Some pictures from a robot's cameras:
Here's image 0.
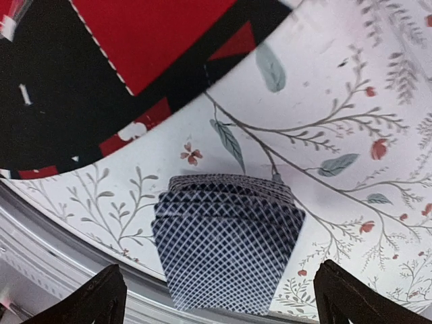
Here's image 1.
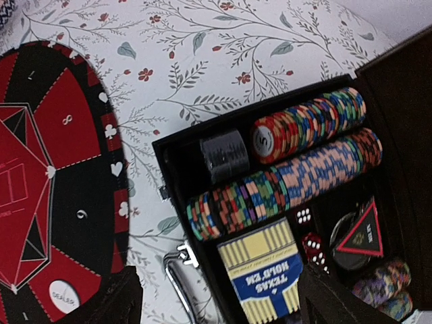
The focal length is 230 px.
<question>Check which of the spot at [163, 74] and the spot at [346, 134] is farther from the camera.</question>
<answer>The spot at [163, 74].</answer>
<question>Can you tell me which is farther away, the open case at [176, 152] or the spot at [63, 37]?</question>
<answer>The spot at [63, 37].</answer>
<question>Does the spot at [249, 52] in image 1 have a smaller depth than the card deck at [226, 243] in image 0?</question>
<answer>No.</answer>
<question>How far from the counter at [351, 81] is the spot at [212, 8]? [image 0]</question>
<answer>6.8 cm.</answer>
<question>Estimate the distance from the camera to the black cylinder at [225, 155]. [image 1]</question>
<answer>18.0 cm.</answer>
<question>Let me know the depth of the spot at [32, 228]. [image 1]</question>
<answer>21.6 cm.</answer>
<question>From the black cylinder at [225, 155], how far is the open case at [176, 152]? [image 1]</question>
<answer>4.7 cm.</answer>
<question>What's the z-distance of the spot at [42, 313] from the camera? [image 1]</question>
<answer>20.4 cm.</answer>
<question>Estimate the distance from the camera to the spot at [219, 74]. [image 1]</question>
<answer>23.0 cm.</answer>
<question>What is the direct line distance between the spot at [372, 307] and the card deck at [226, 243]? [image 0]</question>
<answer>6.6 cm.</answer>
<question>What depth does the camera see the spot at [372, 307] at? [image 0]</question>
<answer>5.1 cm.</answer>
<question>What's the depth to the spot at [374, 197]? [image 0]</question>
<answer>11.5 cm.</answer>
